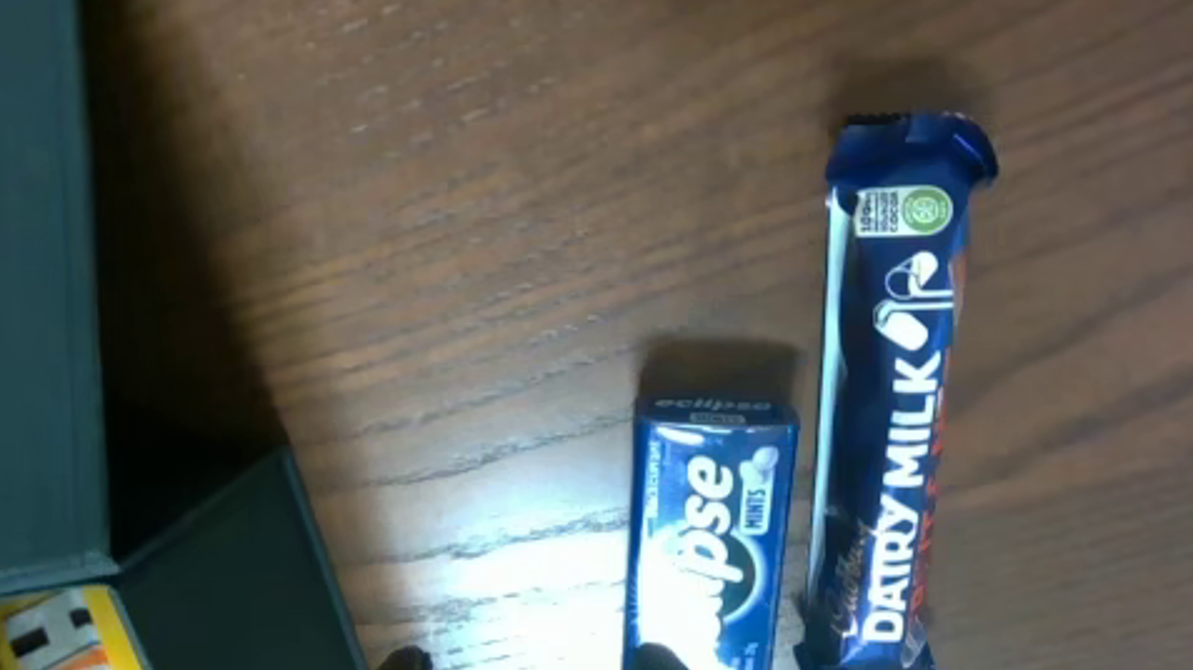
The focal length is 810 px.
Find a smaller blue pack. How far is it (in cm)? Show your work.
Pixel: (714, 443)
Opposite edges: (630, 539), (782, 550)
Size in the image = sqrt((782 - 630)^2 + (550 - 539)^2) = 152 px
Real size: about 3.7 cm
Distance from the camera = focal length * real size / size in the image = 810 * 3.7 / 152 = 19.7 cm
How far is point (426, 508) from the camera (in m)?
0.234
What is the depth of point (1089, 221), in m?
0.186
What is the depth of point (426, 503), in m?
0.233
